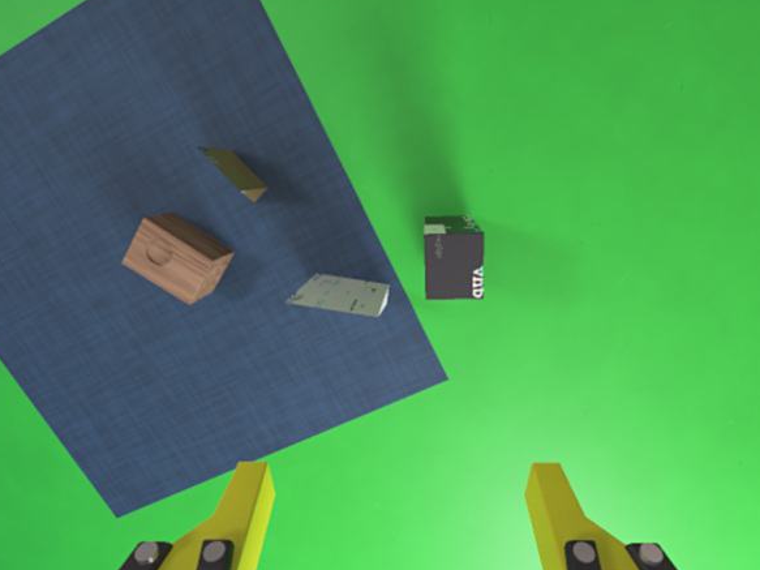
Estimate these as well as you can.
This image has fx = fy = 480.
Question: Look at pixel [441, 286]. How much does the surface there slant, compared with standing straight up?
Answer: 90 deg

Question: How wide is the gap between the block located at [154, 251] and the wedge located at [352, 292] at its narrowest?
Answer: 7.8 cm

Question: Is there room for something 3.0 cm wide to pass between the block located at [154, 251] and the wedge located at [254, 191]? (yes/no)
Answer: yes

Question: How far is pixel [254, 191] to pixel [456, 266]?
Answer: 19.1 cm

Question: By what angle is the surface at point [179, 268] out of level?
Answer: 0 deg

